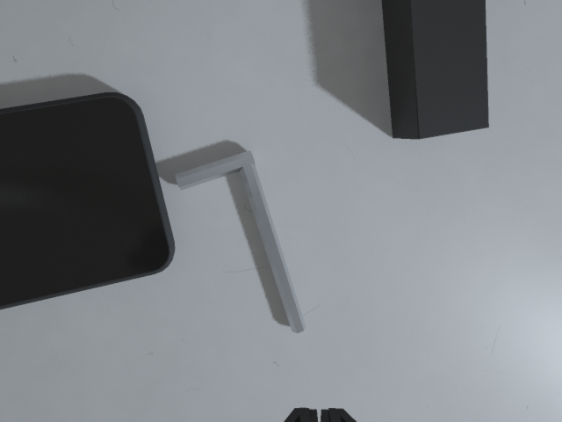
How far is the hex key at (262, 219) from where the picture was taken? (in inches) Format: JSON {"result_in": 6.5}
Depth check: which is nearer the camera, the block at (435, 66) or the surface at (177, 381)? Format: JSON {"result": "block at (435, 66)"}
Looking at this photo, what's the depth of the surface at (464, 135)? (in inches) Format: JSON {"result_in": 7.1}
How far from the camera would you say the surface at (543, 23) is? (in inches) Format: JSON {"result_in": 7.0}
